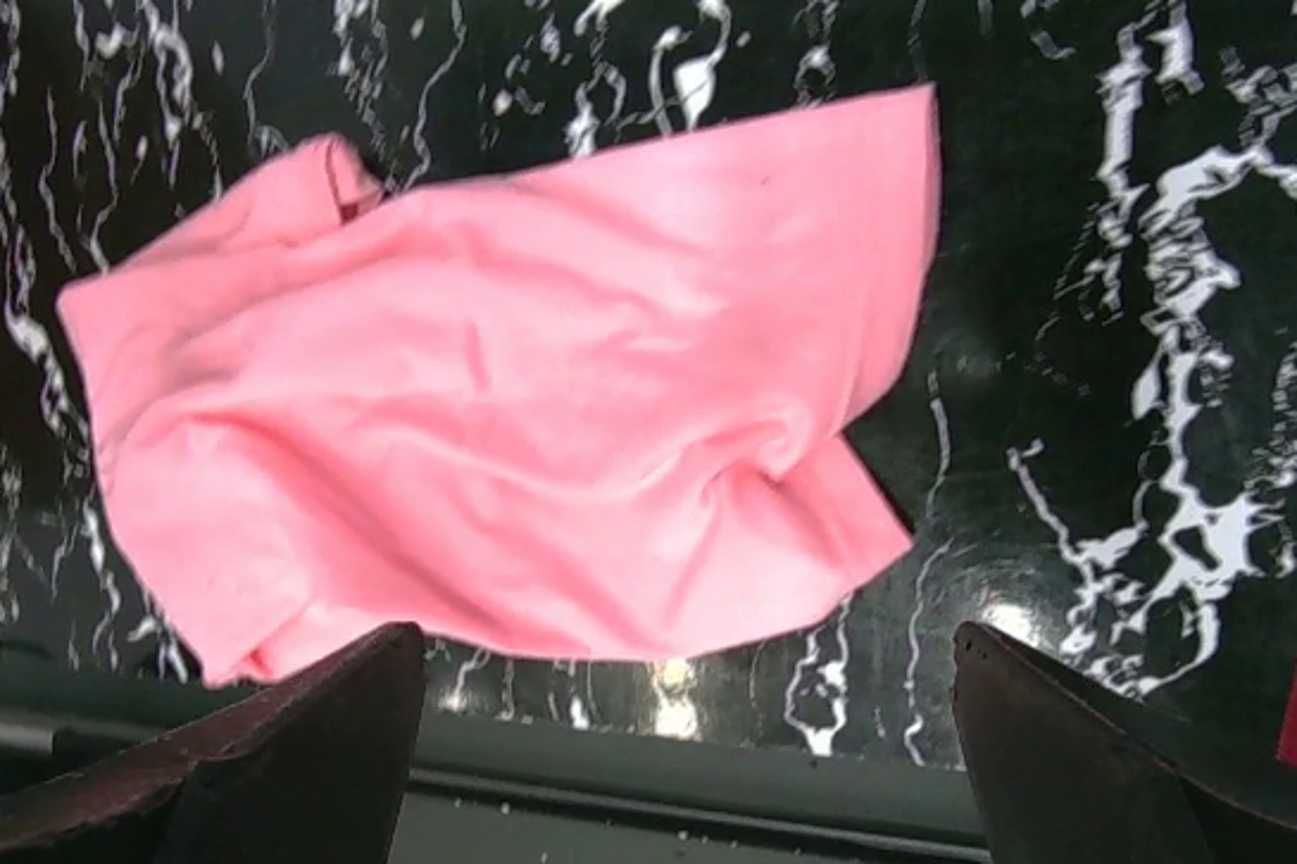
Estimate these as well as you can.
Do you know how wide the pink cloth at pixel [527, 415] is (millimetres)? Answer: 188 mm.
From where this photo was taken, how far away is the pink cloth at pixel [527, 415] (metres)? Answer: 0.370 m.
